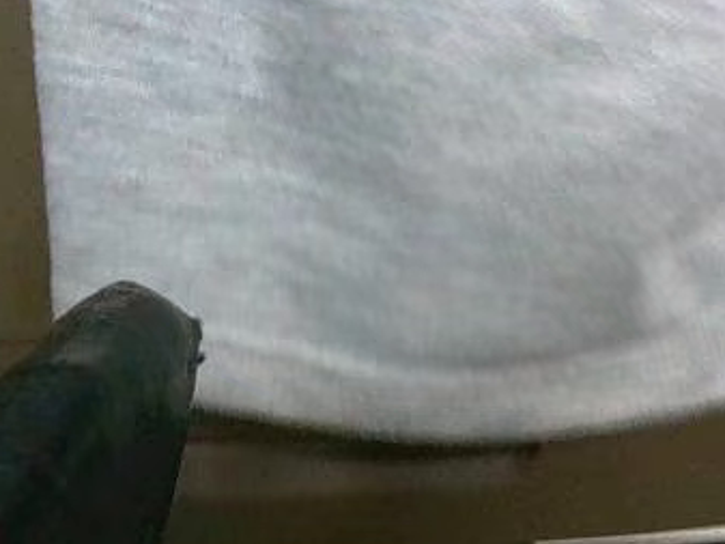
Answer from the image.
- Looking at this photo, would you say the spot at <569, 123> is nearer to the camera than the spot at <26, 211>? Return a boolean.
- true
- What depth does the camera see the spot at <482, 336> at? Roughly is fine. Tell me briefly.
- About 17 cm.
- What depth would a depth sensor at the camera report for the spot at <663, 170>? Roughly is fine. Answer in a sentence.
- Its depth is about 16 cm.
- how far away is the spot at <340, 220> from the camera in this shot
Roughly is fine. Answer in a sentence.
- I'd estimate 17 cm.
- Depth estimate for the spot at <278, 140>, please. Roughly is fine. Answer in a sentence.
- The depth is 17 cm.
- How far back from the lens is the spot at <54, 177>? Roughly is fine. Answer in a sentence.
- I'd say 17 cm.
